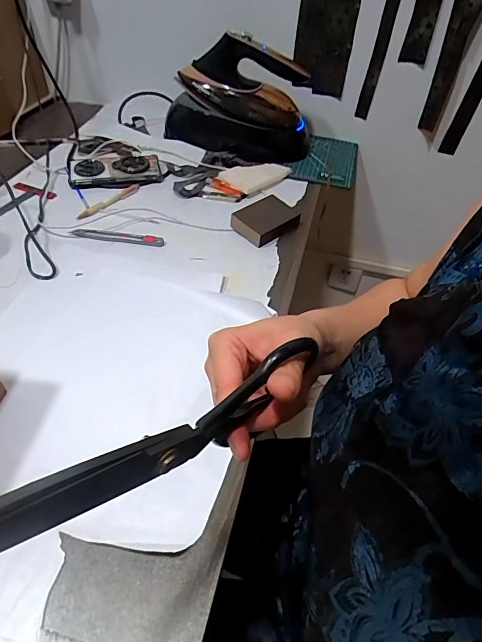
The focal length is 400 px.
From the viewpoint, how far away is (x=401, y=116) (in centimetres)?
87.7

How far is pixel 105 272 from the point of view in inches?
22.93

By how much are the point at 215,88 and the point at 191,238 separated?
367mm

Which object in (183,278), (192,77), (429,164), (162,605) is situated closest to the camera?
(162,605)

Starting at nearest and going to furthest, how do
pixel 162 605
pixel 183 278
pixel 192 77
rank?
pixel 162 605
pixel 183 278
pixel 192 77

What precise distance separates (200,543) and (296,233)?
497mm

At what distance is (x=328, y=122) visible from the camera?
0.909m

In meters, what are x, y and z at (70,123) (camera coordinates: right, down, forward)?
(-0.405, -0.471, 0.954)

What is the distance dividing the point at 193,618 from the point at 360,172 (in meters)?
0.951

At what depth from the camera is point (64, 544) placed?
0.337 meters

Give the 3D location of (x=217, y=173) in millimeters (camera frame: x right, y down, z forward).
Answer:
(-45, -289, 782)

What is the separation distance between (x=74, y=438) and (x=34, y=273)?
0.907 feet

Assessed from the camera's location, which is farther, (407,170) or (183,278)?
(407,170)

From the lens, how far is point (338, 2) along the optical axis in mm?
782

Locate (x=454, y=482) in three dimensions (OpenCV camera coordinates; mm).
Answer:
(94, 71, 177)

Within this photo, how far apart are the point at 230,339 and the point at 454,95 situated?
0.842 meters

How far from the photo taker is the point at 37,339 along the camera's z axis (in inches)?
19.40

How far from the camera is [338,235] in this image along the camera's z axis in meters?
1.124

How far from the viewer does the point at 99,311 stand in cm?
53.4

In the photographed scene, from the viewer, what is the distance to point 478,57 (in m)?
0.770

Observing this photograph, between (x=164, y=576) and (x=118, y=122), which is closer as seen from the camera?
(x=164, y=576)

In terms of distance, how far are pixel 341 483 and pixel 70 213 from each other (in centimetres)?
60.6

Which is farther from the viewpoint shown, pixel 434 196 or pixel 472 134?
pixel 434 196
